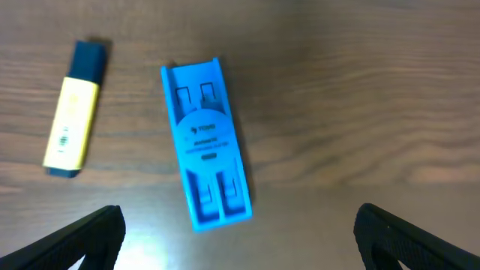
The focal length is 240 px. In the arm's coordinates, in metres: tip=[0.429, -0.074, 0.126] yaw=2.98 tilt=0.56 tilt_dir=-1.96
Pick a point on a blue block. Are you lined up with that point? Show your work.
Blue block: at (211, 165)
Where the gripper would land: (220, 191)
Error right in the picture ≈ -0.009 m
Error up in the picture ≈ 0.022 m
Picture right, in the arm's axes = (cos(yaw), sin(yaw)) = (cos(2.98), sin(2.98)) = (-0.987, 0.161)
Picture up, in the arm's axes = (-sin(yaw), cos(yaw)) = (-0.161, -0.987)
Move = error right × picture right + error up × picture up = -0.009 × (-0.987, 0.161) + 0.022 × (-0.161, -0.987) = (0.005, -0.023) m
Target = tip + move = (0.429, -0.074) + (0.005, -0.023) = (0.434, -0.097) m
Length of the move = √(0.005² + (-0.023)²) = 0.024 m
Lined up (within 0.02 m)? 0.024 ≥ 0.02, so no
